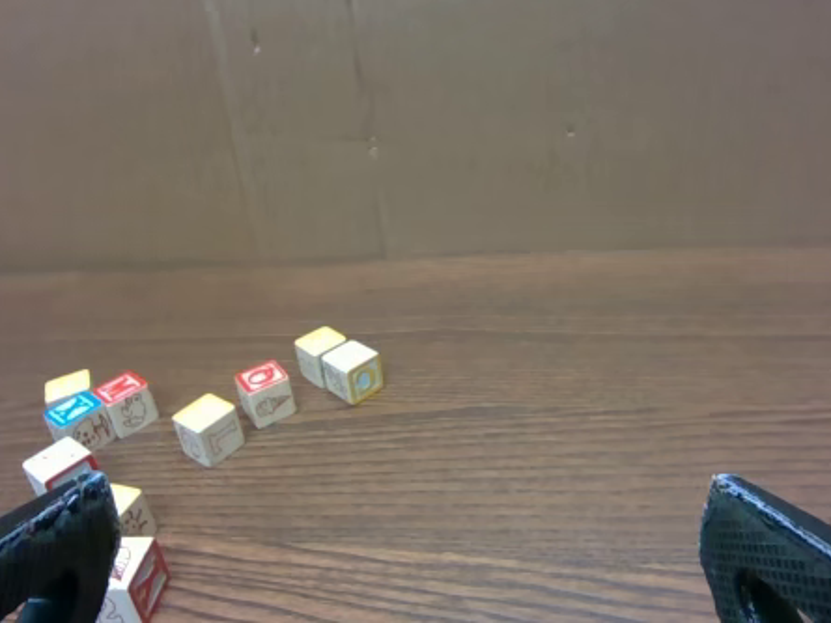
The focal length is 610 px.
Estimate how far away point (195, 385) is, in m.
0.477
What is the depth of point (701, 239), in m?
0.587
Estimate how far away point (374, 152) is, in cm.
61.3
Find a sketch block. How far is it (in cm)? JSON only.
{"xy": [206, 420], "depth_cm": 38.2}
